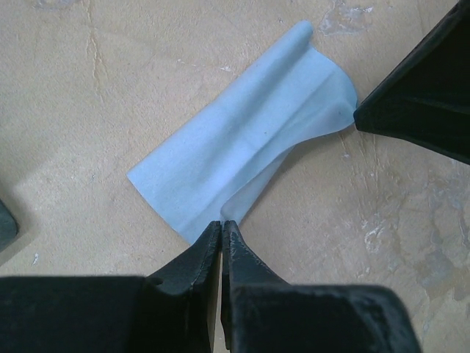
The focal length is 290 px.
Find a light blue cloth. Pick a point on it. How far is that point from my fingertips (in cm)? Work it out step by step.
Where the fingertips would meet: at (222, 227), depth ≈ 14.8 cm
Light blue cloth: at (209, 172), depth ≈ 16.6 cm
Ahead = object depth - fingertip depth = 16.6 - 14.8 = 1.8 cm
Right of the fingertips ≈ -0.9 cm
Down from the fingertips ≈ -2.9 cm
Distance = sqrt(ahead^2 + right^2 + down^2) = sqrt(1.8^2 + (-0.9)^2 + (-2.9)^2) = 3.5 cm
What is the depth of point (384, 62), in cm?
17.9
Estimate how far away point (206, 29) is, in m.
0.173
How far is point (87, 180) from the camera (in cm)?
16.4
